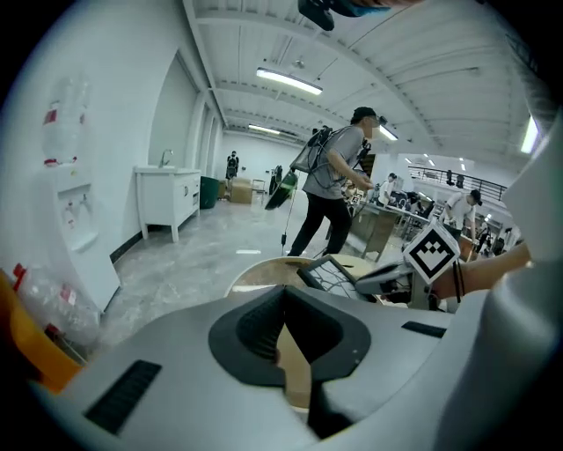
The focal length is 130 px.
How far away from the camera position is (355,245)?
213.7 cm

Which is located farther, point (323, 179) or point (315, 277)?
point (323, 179)

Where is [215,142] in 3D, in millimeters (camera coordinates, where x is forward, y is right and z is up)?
(3823, -2295, 2751)

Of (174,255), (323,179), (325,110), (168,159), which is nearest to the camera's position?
(323,179)

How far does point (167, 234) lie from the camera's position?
137.8 centimetres

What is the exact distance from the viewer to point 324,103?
8.437 feet

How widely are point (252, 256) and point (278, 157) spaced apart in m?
4.829

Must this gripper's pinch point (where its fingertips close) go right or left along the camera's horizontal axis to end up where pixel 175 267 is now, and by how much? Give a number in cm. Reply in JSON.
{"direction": "left", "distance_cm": 97.1}

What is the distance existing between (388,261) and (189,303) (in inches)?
102.00

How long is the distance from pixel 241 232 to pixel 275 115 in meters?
4.173

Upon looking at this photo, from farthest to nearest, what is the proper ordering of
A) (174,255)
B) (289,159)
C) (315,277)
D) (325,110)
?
(289,159)
(325,110)
(174,255)
(315,277)

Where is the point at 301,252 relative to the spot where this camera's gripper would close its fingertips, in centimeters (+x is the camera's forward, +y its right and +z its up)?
(123.0, 17.6, -24.9)

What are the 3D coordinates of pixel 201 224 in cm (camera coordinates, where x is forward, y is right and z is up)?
(188.4, -127.4, -1.8)

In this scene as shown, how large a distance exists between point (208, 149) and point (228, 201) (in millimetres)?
2095

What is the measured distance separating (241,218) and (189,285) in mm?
1770

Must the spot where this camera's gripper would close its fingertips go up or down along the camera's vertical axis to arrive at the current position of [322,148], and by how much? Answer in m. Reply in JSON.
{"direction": "up", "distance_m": 0.599}

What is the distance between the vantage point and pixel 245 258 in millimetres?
1348

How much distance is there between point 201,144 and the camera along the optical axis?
10.236ft

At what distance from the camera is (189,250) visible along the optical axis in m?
1.229

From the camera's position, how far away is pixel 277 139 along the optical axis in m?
4.844

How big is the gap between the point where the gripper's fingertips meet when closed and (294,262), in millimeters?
584

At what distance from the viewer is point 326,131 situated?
0.844 meters

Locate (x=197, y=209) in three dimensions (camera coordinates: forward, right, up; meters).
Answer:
(2.074, -1.499, 0.242)

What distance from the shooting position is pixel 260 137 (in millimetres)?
4702

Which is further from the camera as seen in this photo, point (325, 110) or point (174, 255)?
point (325, 110)

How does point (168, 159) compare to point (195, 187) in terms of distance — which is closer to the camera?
point (168, 159)

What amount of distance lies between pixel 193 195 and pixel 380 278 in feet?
7.311
